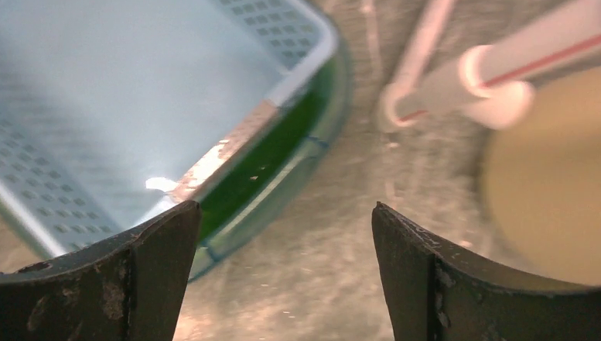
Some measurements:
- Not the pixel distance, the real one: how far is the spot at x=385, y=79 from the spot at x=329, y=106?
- approx 18 centimetres
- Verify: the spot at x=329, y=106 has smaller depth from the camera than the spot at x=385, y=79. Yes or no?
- yes
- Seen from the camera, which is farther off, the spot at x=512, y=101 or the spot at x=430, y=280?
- The spot at x=512, y=101 is further away.
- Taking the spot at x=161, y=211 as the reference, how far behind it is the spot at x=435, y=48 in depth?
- About 21 centimetres further away.
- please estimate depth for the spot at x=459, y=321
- It's 7 centimetres away.
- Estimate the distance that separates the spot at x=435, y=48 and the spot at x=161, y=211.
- Approximately 36 centimetres.
